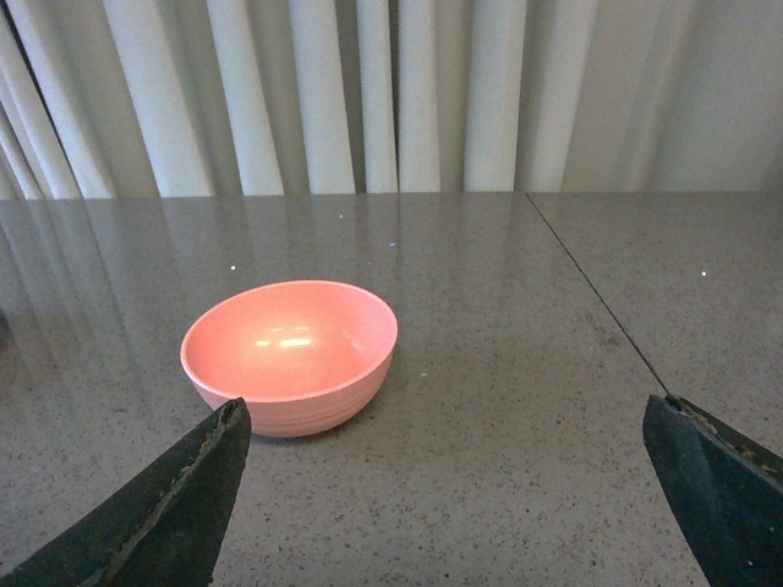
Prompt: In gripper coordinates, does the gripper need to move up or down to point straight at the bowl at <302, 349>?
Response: down

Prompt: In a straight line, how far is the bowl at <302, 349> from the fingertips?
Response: 28.7 cm

